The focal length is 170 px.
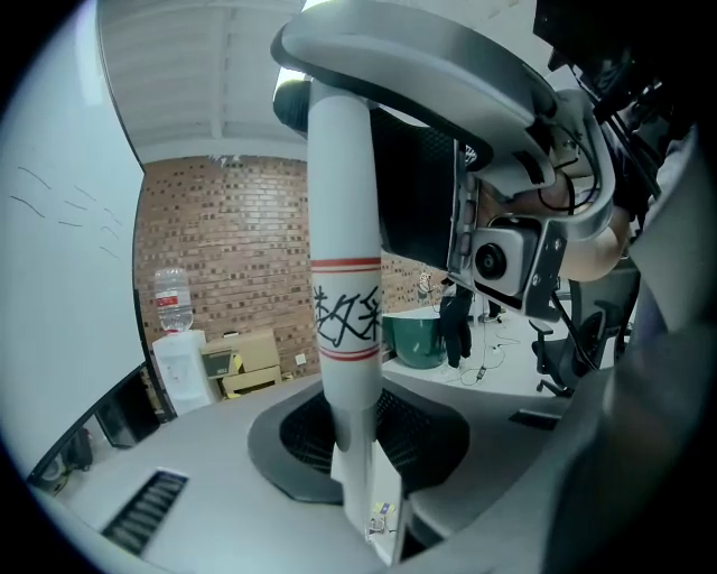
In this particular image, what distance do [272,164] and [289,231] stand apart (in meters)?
0.779

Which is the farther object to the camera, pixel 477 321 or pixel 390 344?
pixel 477 321

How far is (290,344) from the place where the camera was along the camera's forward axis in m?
1.464

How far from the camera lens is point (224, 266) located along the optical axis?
1232 millimetres

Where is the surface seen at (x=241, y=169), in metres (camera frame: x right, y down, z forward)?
(-1.081, -1.081, 1.309)

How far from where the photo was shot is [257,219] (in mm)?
1386

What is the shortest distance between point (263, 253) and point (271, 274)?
195 mm

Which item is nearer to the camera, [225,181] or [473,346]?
[225,181]

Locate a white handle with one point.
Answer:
(343, 223)

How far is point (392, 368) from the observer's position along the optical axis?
179.7 centimetres

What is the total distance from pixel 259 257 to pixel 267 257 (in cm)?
6.9

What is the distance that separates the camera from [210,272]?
45.90 inches

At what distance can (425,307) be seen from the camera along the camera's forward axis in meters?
2.366

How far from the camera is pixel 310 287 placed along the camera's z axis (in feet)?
5.274

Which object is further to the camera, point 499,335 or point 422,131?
point 499,335

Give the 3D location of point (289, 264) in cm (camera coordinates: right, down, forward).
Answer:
(-58.1, -15.1, 152.2)

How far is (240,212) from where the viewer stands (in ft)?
4.299

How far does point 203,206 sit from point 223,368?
134.1 cm
